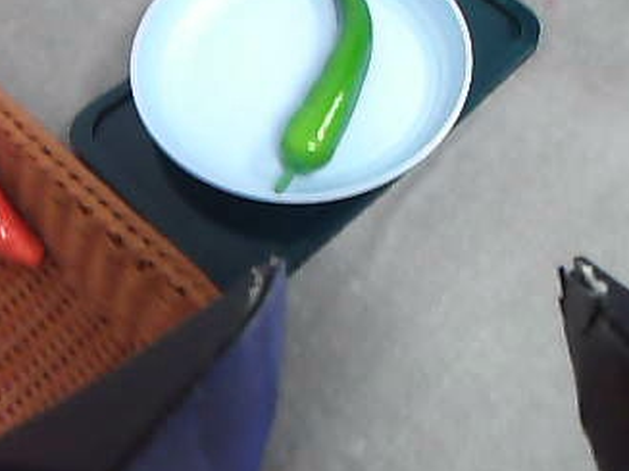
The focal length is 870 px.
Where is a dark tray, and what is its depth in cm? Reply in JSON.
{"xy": [227, 235], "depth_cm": 47.8}
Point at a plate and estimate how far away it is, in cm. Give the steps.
Position in the image: (235, 39)
Endpoints: (131, 67), (470, 67)
Size in pixels = 470 - 131 = 339 px
Real size ≈ 20.1 cm
Distance = focal length · real size / size in pixels = 870 · 20.1 / 339 = 51.6 cm
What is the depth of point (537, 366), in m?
0.45
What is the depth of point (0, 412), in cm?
41.4
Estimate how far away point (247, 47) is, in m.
0.55
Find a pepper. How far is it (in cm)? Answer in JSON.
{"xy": [312, 135], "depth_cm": 49.5}
